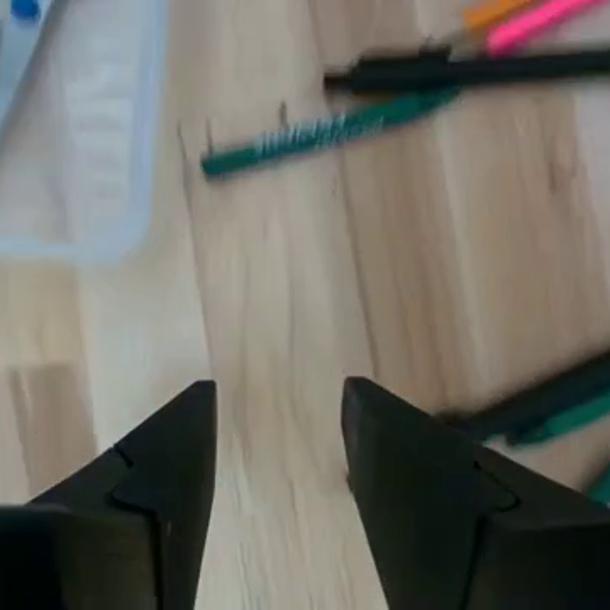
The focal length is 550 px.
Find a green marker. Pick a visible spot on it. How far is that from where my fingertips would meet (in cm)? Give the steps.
Where the fingertips would meet: at (283, 406), depth ~ 11.0 cm
Green marker: at (309, 136), depth ~ 18.4 cm
Ahead = object depth - fingertip depth = 18.4 - 11.0 = 7.4 cm
Right of the fingertips ~ 1.6 cm
Down from the fingertips ~ -7.7 cm
Distance = sqrt(ahead**2 + right**2 + down**2) = sqrt(7.4**2 + 1.6**2 + (-7.7)**2) = 10.8 cm
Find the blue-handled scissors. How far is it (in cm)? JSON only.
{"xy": [22, 26], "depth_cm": 19.4}
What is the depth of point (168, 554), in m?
0.064
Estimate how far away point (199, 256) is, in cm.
19.0
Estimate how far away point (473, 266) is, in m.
0.179
